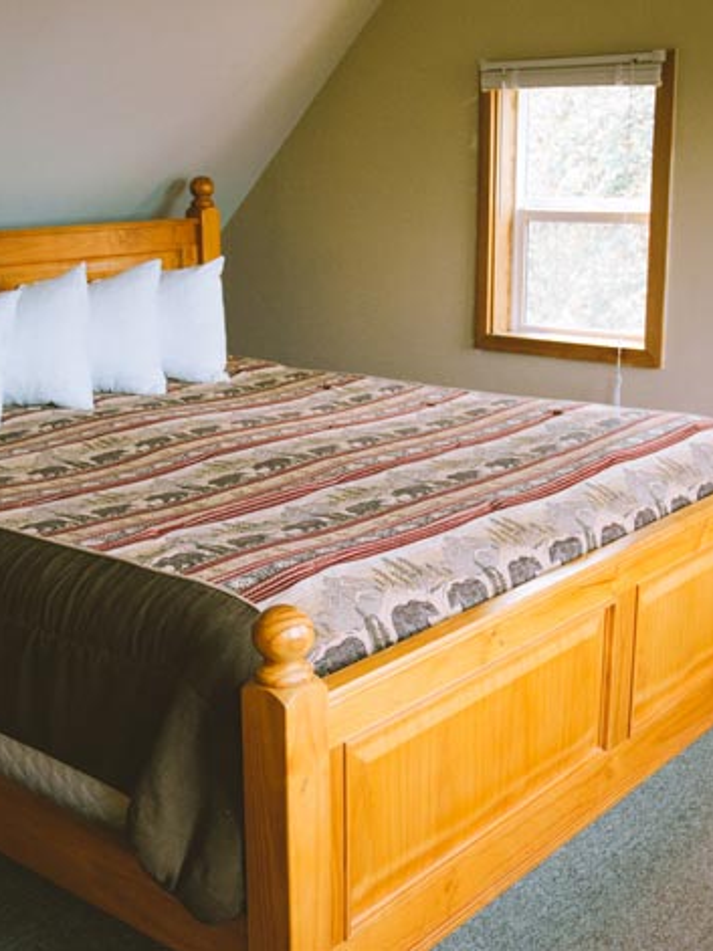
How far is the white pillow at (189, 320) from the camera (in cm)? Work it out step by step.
Endpoints: (190, 266), (195, 382)
Actual span ≈ 35.3 cm
Apparent span = √((195 − 190)² + (382 − 266)²) = 116 px
Focal length ≈ 1300 px
Depth = focal length × actual span / apparent span = 1300 × 35.3 / 116 = 395.6 cm
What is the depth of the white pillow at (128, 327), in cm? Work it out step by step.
Endpoints: (138, 264), (144, 395)
Actual span ≈ 38.3 cm
Apparent span = √((144 − 138)² + (395 − 264)²) = 131 px
Depth = focal length × actual span / apparent span = 1300 × 38.3 / 131 = 380.1 cm
